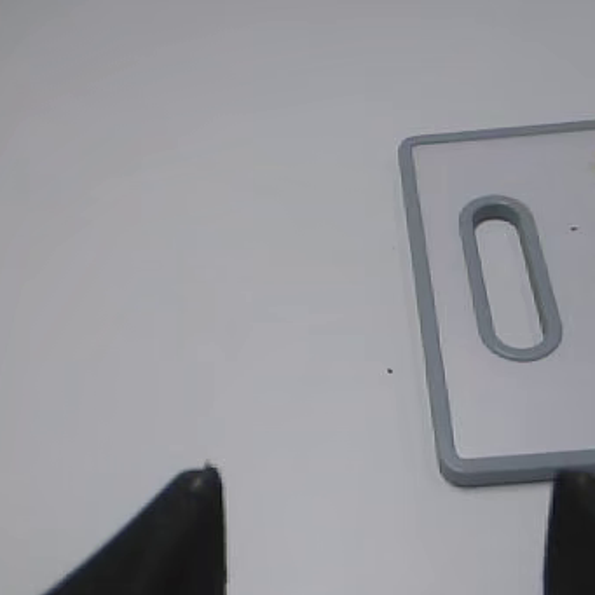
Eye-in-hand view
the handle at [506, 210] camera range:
46.8 cm
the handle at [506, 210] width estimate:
3.9 cm
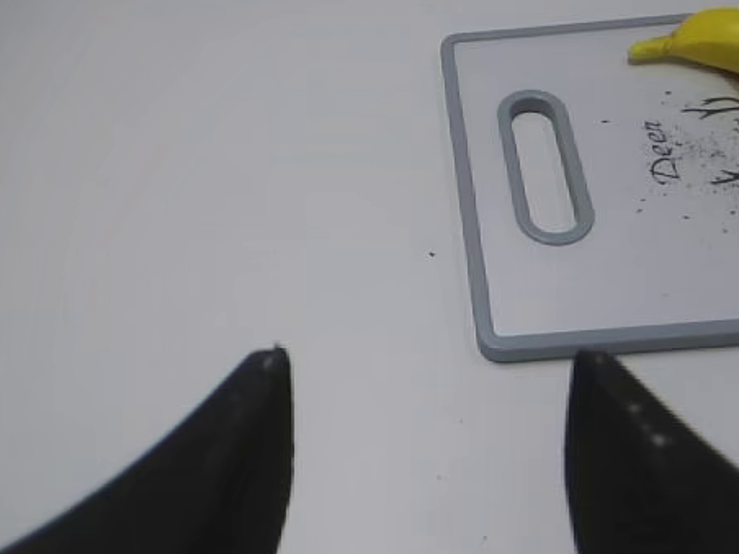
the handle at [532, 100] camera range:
46.9 cm
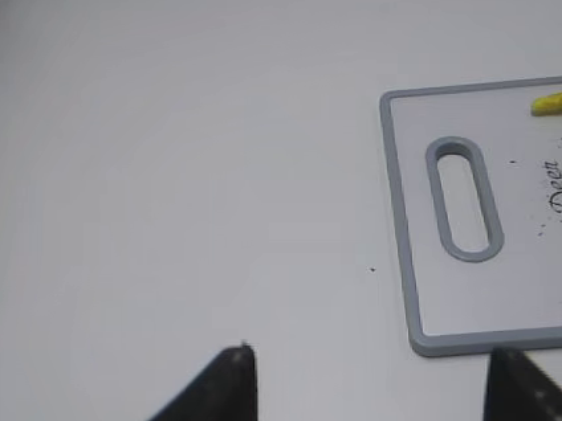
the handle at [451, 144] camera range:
46.9 cm
